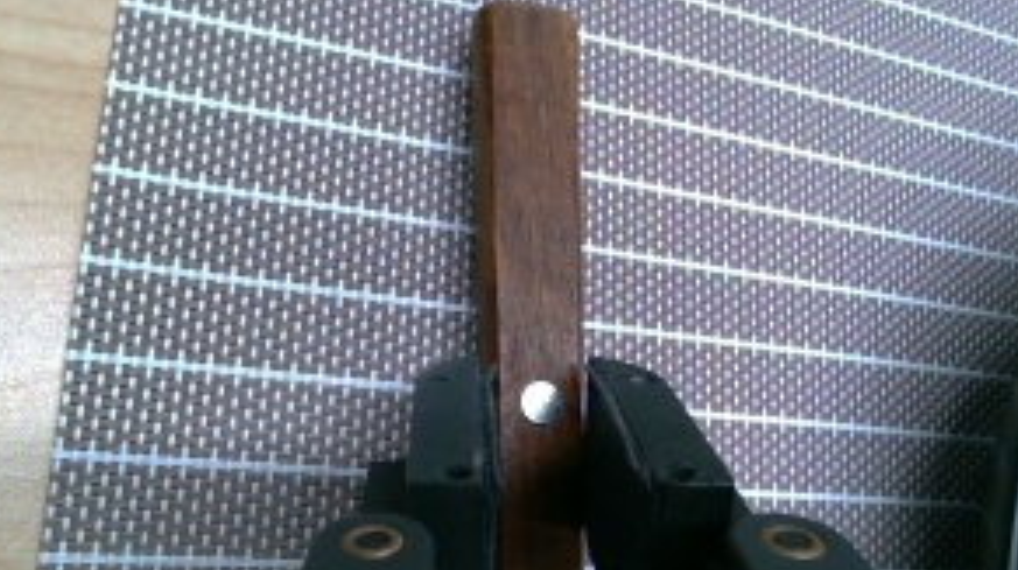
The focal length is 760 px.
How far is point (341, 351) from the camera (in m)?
0.11
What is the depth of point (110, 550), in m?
0.10
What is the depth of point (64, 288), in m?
0.10
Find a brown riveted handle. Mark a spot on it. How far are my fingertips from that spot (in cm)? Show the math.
Where the fingertips would meet: at (533, 432), depth ≈ 11.4 cm
Brown riveted handle: at (526, 176), depth ≈ 10.0 cm
Ahead = object depth − fingertip depth = 10.0 − 11.4 = -1.4 cm
Right of the fingertips ≈ -0.2 cm
Down from the fingertips ≈ -3.5 cm
Distance = √(ahead² + right² + down²) = √((-1.4)² + (-0.2)² + (-3.5)²) = 3.8 cm
